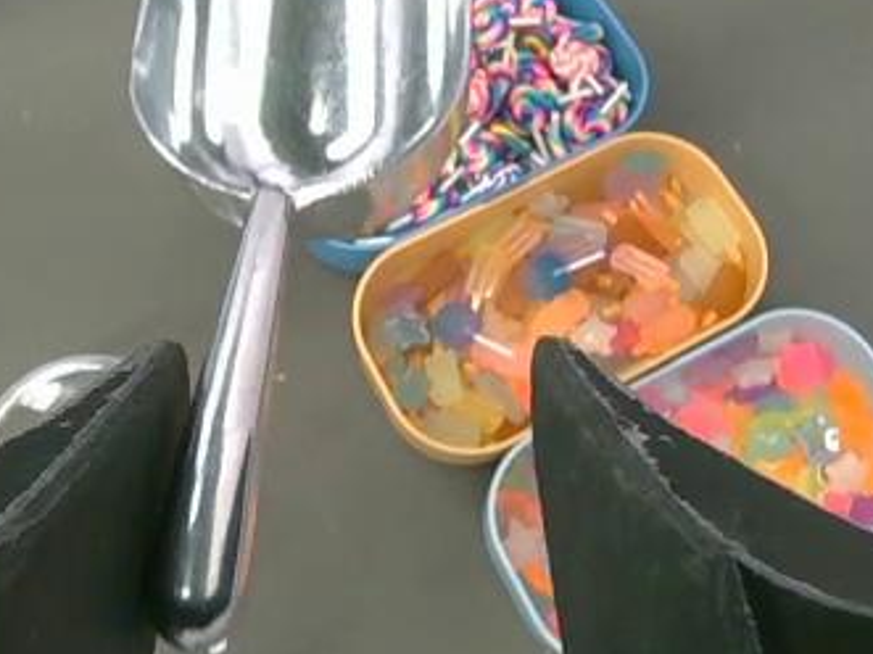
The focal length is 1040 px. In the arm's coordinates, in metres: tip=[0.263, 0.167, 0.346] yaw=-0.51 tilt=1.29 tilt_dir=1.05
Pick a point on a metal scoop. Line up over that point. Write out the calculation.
Metal scoop: pixel (299, 46)
Where the gripper would land: (338, 578)
Error right in the picture ≈ -0.012 m
Error up in the picture ≈ 0.062 m
Picture right, in the arm's axes = (cos(yaw), sin(yaw)) = (cos(-0.51), sin(-0.51)) = (0.873, -0.488)
Picture up, in the arm's axes = (-sin(yaw), cos(yaw)) = (0.488, 0.873)
Move = error right × picture right + error up × picture up = -0.012 × (0.873, -0.488) + 0.062 × (0.488, 0.873) = (0.020, 0.060) m
Goal = tip + move = (0.263, 0.167) + (0.020, 0.060) = (0.283, 0.227) m
Distance to move = √(0.020² + 0.060²) = 0.063 m
Lined up to begin with (within 0.02 m)? 0.063 ≥ 0.02, so no
